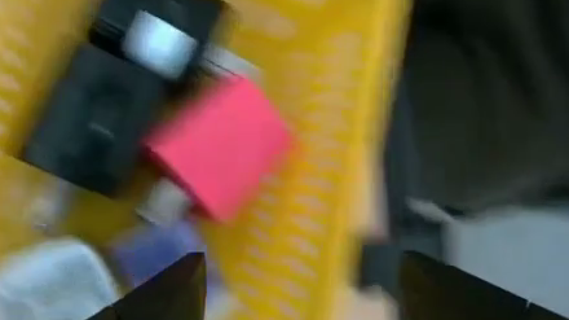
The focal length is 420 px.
The camera is separated from the surface at 339,211 by 14 cm.
Relative to the camera, the surface at 201,315 sits at a depth of 10 cm.
The surface at 307,7 sits 15 cm from the camera.
The distance separating the surface at 10,237 and the surface at 339,211 is roughly 11 cm.
From the lens, the surface at 10,237 is about 13 cm away.
The vector from the surface at 201,315 to the surface at 119,114 has a length of 6 cm.
The surface at 251,152 has a depth from the camera of 14 cm.
